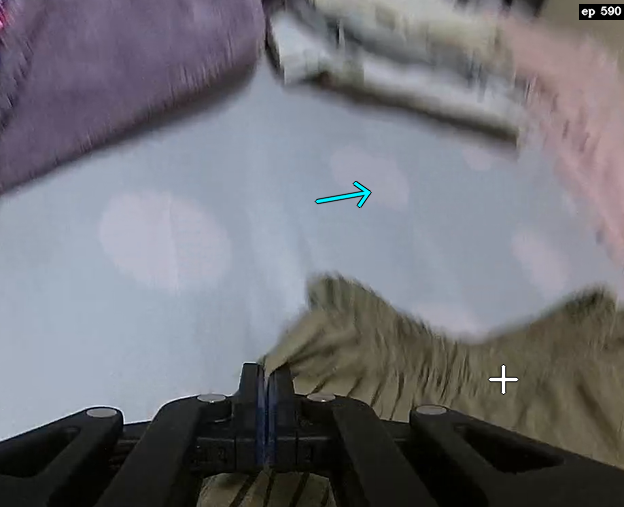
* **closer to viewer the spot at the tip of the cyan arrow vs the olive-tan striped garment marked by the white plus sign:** olive-tan striped garment marked by the white plus sign
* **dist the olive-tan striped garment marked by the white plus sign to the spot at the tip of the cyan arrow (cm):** 18
